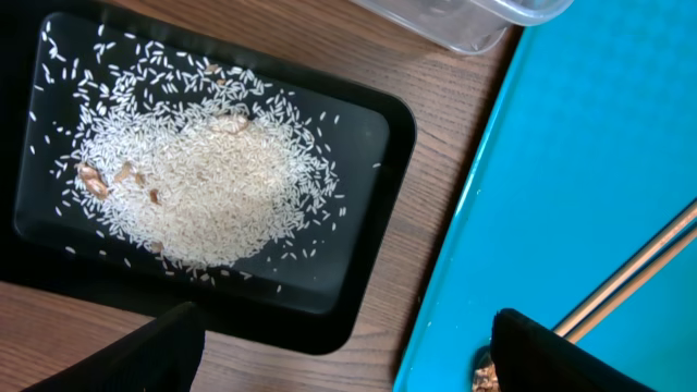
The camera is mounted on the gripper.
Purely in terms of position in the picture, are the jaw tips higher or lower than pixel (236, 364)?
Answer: higher
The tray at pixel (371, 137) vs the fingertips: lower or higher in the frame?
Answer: higher
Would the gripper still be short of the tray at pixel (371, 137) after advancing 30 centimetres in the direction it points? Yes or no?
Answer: no
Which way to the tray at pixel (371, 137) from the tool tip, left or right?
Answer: right
